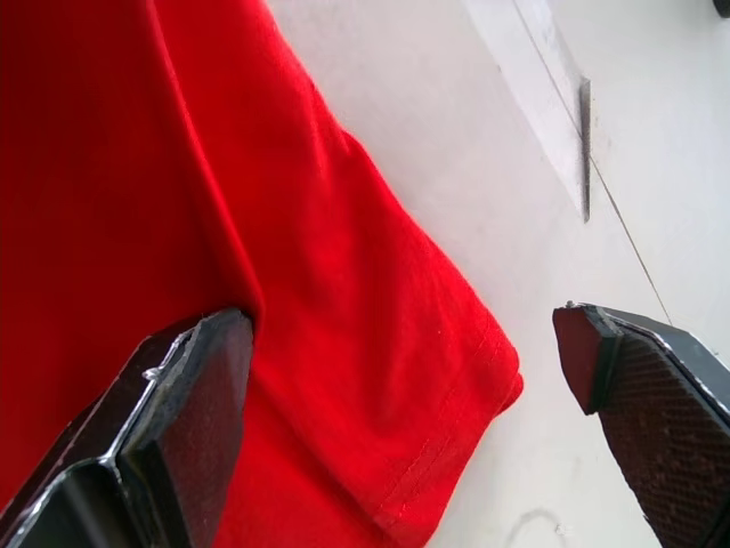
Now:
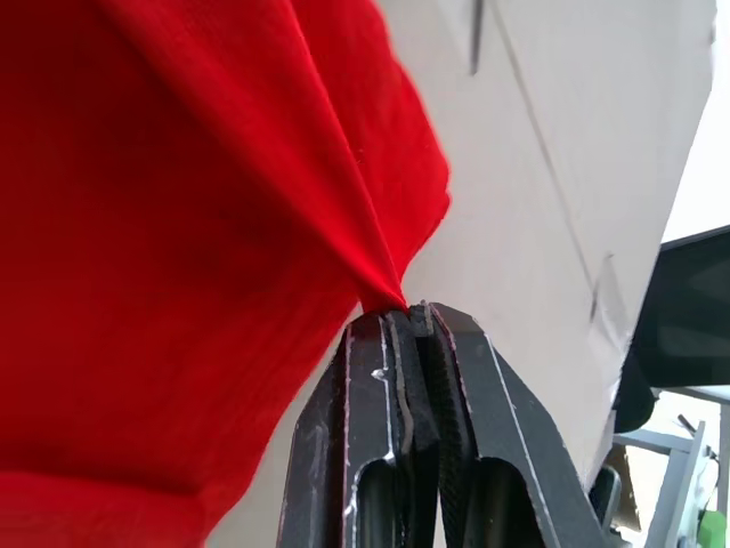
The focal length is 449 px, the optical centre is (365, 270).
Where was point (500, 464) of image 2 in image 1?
on the gripper
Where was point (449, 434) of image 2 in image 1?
on the gripper
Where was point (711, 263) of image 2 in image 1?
out of view
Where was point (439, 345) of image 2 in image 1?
on the gripper
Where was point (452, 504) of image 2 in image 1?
on the gripper
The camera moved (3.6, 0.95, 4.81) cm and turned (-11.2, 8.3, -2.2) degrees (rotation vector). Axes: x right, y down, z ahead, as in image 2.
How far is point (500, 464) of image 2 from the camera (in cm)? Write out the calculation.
In image 1: it moves with the camera, so can't triangulate
Depth: about 5.8 cm
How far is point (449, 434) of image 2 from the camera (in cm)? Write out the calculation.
In image 1: it moves with the camera, so can't triangulate
Depth: about 6.3 cm
